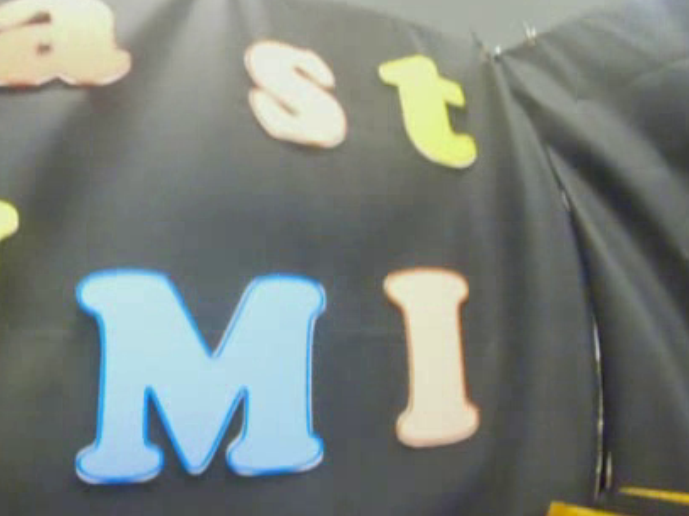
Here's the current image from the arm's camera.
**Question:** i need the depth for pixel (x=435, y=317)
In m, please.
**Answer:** 0.983

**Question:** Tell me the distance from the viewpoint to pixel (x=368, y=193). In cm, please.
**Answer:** 100.7

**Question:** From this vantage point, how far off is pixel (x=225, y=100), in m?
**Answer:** 0.916

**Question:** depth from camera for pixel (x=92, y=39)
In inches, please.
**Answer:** 32.9

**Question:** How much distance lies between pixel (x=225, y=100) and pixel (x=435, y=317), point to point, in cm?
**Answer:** 55.6

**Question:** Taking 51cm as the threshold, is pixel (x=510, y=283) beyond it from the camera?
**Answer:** yes

